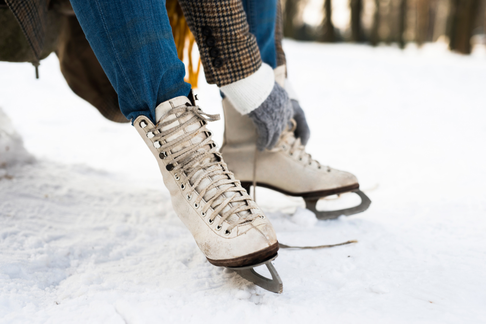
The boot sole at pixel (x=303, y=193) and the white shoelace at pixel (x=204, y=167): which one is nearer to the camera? the white shoelace
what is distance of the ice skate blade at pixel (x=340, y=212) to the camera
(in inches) around 33.2 in
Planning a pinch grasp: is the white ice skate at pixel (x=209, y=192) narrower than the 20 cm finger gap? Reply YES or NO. YES
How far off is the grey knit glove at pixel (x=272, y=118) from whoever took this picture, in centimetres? around 76.4 cm
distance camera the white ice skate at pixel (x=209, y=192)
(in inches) around 25.0 in
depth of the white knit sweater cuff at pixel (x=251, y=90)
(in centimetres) around 72.9 cm
